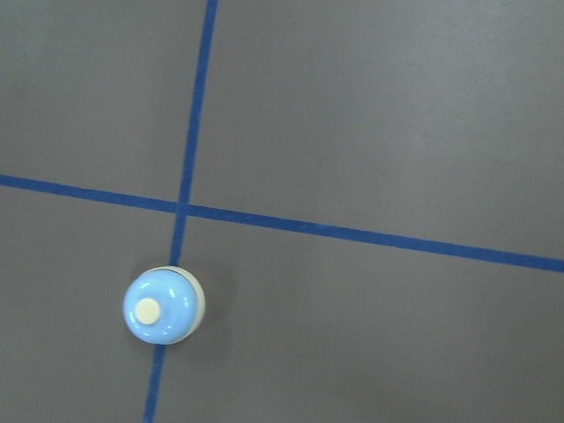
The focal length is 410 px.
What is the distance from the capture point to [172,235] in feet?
1.18

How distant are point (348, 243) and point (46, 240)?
0.905 ft

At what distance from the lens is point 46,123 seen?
0.38m

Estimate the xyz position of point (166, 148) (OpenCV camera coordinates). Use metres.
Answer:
(-0.104, -0.056, 0.368)

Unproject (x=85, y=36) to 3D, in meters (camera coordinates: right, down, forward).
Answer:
(-0.187, -0.166, 0.387)

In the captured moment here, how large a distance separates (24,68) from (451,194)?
414mm

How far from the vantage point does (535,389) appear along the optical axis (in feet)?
1.05

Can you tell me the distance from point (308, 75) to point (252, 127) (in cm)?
6.8

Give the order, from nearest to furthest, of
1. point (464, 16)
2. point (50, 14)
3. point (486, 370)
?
point (486, 370), point (464, 16), point (50, 14)

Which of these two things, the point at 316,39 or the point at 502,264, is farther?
the point at 316,39

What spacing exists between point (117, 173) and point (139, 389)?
0.19 meters

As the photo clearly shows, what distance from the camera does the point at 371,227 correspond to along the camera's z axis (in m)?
0.34

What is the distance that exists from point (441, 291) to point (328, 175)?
0.13 m

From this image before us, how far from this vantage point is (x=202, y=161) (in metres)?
0.36

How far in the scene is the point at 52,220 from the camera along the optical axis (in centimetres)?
37.6

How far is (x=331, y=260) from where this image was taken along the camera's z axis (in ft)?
1.13

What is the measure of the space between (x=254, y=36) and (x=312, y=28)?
0.05 m

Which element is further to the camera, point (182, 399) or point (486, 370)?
point (182, 399)

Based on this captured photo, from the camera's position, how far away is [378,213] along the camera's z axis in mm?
343

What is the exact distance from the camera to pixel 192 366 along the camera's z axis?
0.35 meters

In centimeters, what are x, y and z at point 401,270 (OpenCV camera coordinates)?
(9.9, 5.1, 33.7)

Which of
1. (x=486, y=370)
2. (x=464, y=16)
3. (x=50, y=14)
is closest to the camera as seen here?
(x=486, y=370)

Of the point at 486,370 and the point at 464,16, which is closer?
the point at 486,370
